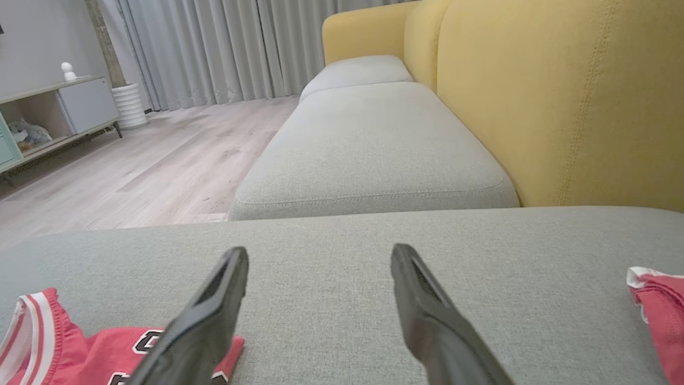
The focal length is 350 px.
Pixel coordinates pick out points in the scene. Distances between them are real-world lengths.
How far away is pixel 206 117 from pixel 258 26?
1.045 metres

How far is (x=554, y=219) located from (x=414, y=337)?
1.471ft

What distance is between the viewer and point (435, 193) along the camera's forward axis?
65.0 cm

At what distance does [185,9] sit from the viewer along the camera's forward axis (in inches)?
136.34

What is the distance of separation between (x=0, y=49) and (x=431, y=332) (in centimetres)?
325.2

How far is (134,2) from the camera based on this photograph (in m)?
3.436

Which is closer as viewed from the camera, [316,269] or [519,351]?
[519,351]

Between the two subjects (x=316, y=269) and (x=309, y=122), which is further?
(x=309, y=122)

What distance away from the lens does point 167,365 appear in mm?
64

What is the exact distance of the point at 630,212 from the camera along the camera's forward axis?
1.564ft

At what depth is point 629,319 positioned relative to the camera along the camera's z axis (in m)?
0.294

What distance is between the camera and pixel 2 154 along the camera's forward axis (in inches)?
72.60

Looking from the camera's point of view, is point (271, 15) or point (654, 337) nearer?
point (654, 337)

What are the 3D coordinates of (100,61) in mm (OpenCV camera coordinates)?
(-2140, -1167, 3077)

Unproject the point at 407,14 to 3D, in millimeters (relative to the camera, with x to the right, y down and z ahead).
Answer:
(449, -1239, 2650)

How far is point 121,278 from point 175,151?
2.109m

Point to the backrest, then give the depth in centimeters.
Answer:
(587, 71), 53.4 centimeters

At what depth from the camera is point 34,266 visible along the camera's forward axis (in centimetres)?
46.5
